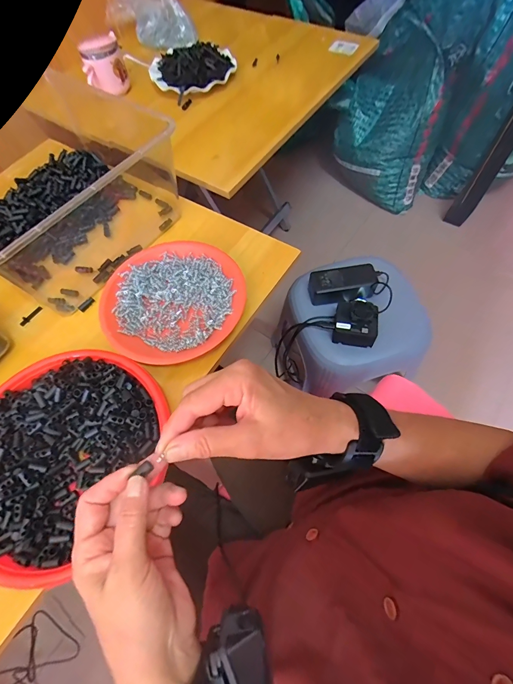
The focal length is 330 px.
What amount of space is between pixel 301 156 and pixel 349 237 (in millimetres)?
377

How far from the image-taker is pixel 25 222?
1.727 ft

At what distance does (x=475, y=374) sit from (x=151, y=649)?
1911 millimetres

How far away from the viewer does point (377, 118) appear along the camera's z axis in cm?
108.0

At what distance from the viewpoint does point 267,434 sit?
22.1cm

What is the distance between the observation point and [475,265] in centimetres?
136.3

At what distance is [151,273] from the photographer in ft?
1.574

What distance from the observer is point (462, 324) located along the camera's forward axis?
1.574 meters

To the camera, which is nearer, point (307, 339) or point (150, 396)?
point (150, 396)

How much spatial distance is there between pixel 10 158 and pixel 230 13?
0.759 meters

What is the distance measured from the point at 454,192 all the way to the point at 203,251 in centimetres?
112.7

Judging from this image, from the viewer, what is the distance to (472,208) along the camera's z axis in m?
1.240

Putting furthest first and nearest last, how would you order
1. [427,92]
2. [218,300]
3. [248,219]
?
[248,219], [427,92], [218,300]

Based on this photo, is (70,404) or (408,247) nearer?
(70,404)

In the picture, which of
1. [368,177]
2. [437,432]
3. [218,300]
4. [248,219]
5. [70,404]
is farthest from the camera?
[248,219]

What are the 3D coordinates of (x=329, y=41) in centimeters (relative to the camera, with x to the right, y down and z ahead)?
(16.9, -69.1, 75.8)

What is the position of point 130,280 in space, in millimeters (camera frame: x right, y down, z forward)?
(-179, -87, 467)

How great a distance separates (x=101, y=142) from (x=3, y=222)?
250 mm

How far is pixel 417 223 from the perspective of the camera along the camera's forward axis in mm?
1244

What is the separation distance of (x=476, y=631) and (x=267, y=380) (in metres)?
0.193

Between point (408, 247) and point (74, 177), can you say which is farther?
point (408, 247)

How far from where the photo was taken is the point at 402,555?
249 millimetres

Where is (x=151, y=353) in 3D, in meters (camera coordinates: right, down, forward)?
(-0.134, 0.015, 0.419)
